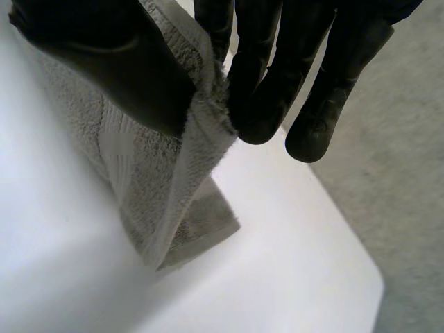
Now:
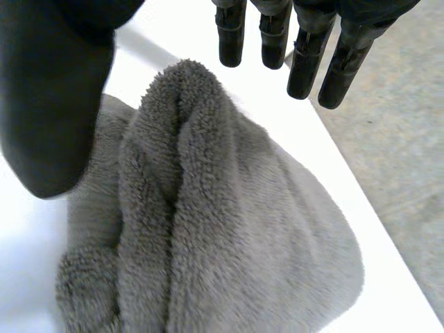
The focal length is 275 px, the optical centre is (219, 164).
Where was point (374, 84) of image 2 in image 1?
out of view
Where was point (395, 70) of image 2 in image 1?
out of view
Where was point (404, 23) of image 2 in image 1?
out of view
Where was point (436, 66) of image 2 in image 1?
out of view
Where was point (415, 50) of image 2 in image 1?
out of view
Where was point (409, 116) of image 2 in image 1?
out of view
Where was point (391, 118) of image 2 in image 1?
out of view
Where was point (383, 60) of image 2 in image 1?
out of view
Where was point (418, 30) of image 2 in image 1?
out of view
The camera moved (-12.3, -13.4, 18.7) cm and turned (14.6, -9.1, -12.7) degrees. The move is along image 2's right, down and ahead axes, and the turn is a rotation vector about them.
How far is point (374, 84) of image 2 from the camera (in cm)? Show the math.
In image 1: out of view, so can't triangulate
Estimated depth ~ 69.4 cm
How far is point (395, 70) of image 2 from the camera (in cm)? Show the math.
In image 1: out of view, so can't triangulate
Estimated depth ~ 66.2 cm
